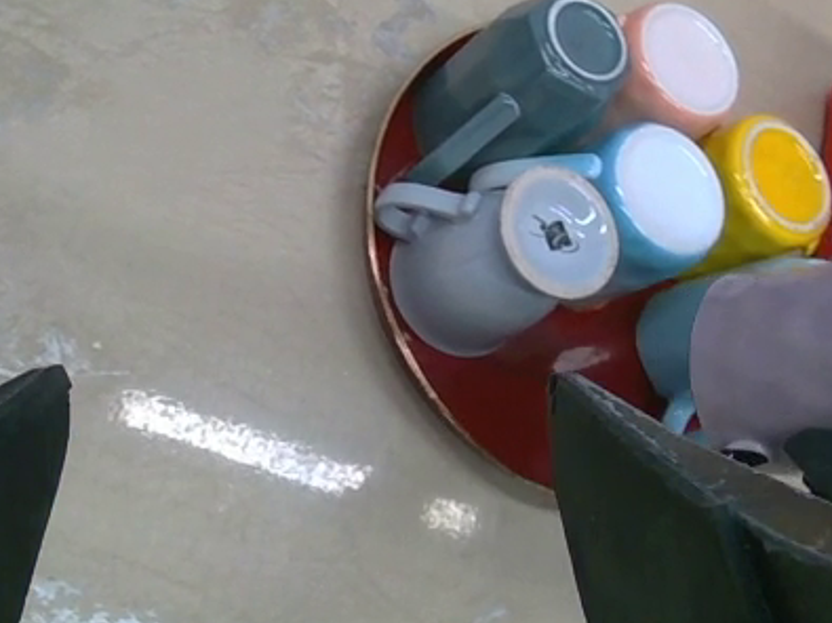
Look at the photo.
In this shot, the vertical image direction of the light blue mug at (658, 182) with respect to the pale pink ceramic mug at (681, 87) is down.
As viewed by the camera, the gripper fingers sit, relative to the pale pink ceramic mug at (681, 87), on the left.
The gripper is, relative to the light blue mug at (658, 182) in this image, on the left.
